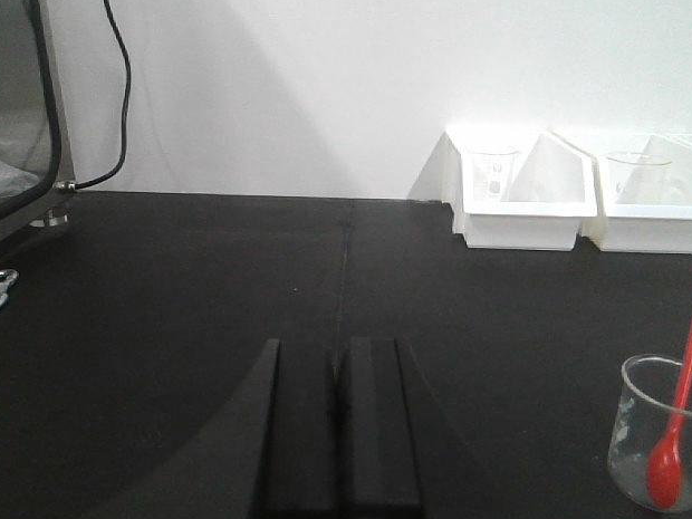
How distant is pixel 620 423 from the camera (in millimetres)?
343

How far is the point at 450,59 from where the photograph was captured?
804 mm

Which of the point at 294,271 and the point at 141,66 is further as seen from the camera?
the point at 141,66

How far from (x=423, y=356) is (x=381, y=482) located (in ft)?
1.314

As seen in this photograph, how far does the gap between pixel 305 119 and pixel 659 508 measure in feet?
2.217

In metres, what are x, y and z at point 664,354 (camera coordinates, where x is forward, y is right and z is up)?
(0.482, 0.271, -0.080)

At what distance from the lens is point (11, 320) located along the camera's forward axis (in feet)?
1.658

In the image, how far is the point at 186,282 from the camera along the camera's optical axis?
1.927 feet

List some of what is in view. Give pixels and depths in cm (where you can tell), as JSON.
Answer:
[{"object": "red spoon", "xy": [680, 403], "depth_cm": 32.9}, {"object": "small glass beaker", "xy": [657, 435]}, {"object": "cable", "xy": [127, 86]}]

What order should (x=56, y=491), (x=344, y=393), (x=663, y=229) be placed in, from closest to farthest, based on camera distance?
(x=344, y=393)
(x=56, y=491)
(x=663, y=229)

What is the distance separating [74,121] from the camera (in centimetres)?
85.1

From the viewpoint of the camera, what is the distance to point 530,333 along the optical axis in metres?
0.507

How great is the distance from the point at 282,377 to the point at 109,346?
16.43 inches

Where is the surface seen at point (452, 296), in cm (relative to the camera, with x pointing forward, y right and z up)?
(57.1, 10.9, -3.8)

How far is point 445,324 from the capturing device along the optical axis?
0.519 m

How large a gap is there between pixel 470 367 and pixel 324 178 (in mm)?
496

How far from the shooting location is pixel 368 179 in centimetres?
87.8

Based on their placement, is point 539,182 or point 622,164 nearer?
point 622,164
